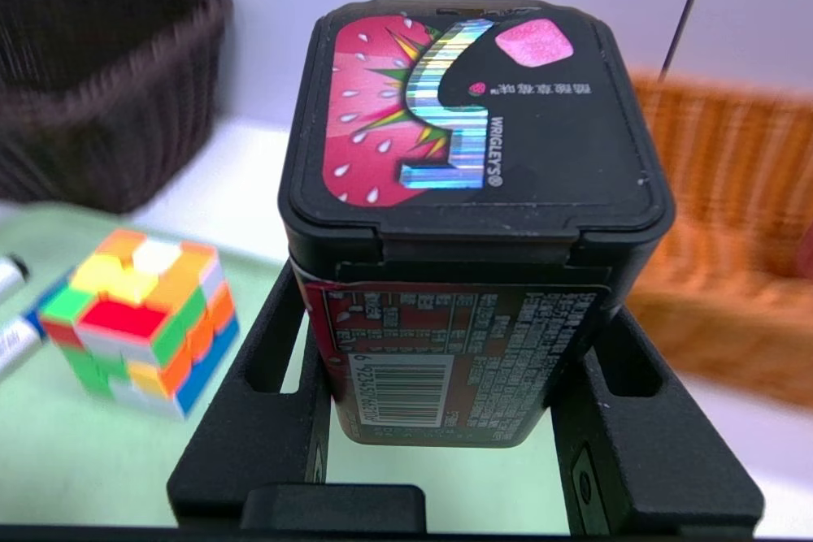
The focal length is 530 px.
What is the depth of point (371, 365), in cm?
9.0
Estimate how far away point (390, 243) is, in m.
0.063
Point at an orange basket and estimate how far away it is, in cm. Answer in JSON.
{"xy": [766, 153], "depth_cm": 31.8}
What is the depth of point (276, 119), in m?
0.451
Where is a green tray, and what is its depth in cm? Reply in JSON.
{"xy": [50, 457], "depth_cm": 23.4}
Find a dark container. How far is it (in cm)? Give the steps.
Position in the image: (476, 205)
Edge pixels: (284, 220), (669, 225)
Span in the image = √((669 − 284)² + (225 − 220)²) = 385 px
Actual span ≈ 4.6 cm
Distance from the camera = focal length × actual span / span in the image = 530 × 4.6 / 385 = 6.3 cm
